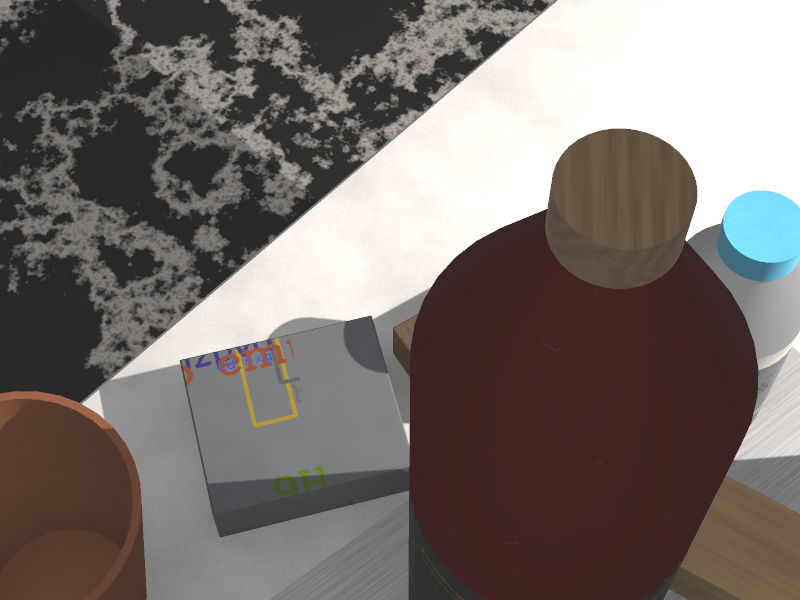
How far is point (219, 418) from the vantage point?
58.5 centimetres

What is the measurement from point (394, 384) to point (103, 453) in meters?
0.146

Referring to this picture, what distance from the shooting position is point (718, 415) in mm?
345

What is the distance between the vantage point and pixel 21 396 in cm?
51.2

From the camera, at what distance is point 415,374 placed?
363 millimetres

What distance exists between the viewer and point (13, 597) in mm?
573

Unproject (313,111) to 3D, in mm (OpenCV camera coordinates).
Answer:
(-94, -204, 1574)

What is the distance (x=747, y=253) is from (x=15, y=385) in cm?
104.2

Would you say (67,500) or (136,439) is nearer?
(67,500)

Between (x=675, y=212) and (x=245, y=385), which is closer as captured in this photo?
(x=675, y=212)

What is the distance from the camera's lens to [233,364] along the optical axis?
0.597m

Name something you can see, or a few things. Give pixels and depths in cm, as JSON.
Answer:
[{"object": "box", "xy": [296, 425], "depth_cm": 58.4}]

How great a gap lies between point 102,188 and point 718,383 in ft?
4.115

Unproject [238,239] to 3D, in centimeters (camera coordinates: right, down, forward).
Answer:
(-16.6, -6.2, 149.5)

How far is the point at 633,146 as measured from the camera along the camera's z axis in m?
0.304

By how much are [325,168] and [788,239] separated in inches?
41.75

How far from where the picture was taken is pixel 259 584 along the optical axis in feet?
1.902

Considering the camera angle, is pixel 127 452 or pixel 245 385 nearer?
pixel 127 452
